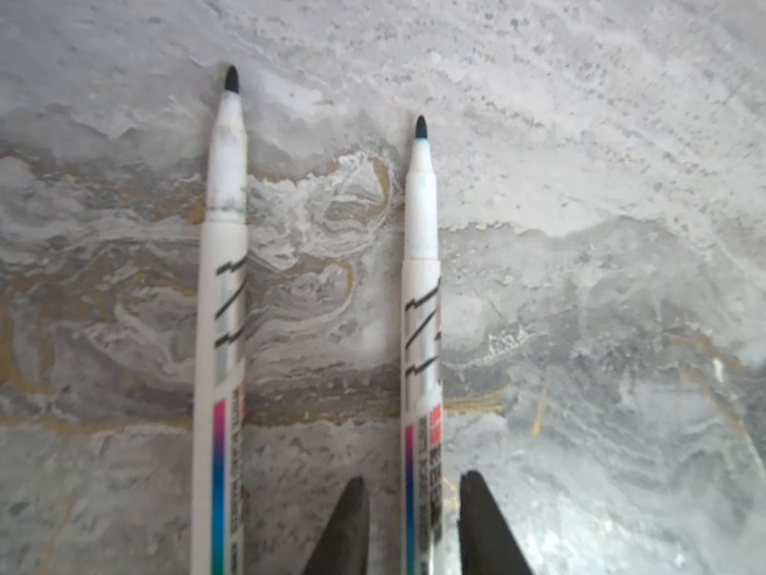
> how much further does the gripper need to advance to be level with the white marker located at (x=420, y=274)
2.7 centimeters
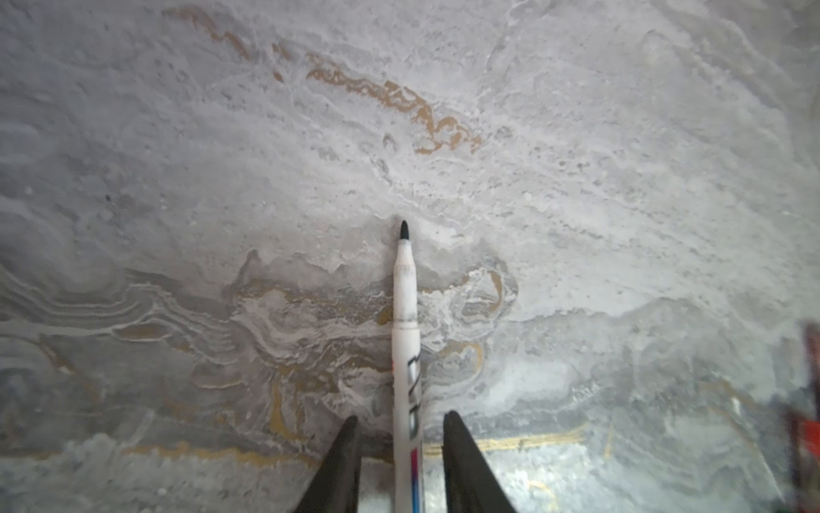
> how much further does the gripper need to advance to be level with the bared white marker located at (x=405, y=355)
1.0 centimeters
